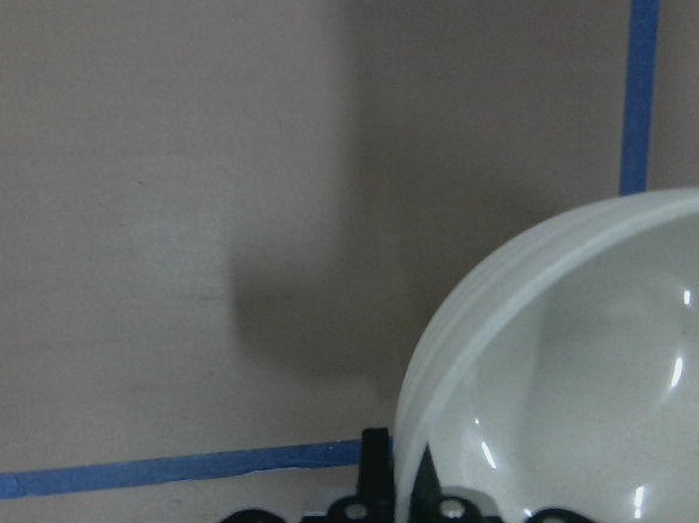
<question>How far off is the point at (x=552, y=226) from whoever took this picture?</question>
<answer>7.3 in</answer>
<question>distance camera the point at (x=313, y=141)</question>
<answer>7.0 in</answer>
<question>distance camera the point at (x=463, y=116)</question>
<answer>7.2 in</answer>
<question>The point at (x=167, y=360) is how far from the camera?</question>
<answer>7.4 in</answer>
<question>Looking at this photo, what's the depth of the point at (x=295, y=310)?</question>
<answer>7.5 in</answer>
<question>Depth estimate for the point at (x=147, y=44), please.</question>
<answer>6.6 in</answer>
